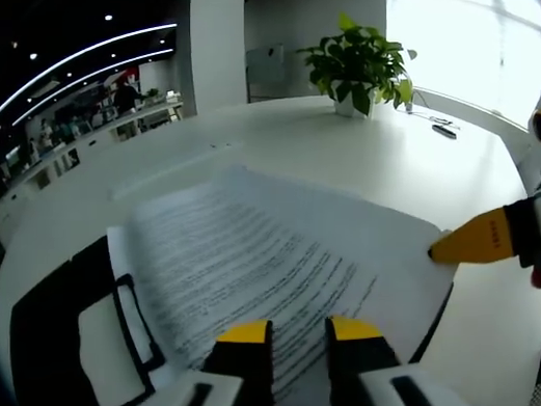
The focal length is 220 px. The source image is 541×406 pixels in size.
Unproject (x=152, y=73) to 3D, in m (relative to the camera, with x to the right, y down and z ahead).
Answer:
(-3.513, -3.748, 4.807)

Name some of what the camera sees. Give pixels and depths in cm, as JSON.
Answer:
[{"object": "page", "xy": [265, 240], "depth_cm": 19.2}]

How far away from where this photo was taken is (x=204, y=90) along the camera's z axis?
238.1cm

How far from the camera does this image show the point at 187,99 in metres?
2.506

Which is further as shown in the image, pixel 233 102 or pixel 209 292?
pixel 233 102

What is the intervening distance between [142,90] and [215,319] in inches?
269.55

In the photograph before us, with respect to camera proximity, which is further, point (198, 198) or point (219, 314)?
point (198, 198)

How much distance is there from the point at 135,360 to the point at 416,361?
19.1cm

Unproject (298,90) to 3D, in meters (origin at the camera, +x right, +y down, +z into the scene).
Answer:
(0.341, -1.543, 2.703)

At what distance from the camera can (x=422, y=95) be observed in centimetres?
155.0

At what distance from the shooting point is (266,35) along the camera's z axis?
2.603 m

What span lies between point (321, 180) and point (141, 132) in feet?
14.332

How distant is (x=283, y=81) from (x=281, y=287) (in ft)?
10.525

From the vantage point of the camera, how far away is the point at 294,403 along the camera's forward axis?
0.254 ft

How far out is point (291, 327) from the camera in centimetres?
11.8

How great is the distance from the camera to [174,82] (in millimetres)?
5336

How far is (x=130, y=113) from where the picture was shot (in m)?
3.348
